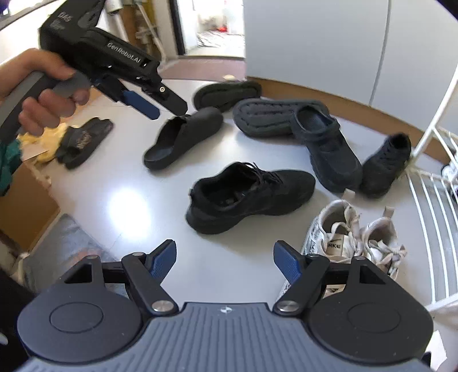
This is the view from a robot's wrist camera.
To line the beige sneaker @ column 382, row 248 up horizontally with the brown doormat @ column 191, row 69 in the image, which way should it not slide, left or right?
right
When passing the beige sneaker @ column 382, row 248 over to the brown doormat, does the object travel rightward in the photo?
no
Suppose a person claims the brown doormat is closer to the lens than the black sneaker @ column 217, row 197. Is that person right or wrong?
wrong
Discarding the one that sits lower in the picture, which of the brown doormat or the black sneaker @ column 217, row 197 is kept?
the brown doormat
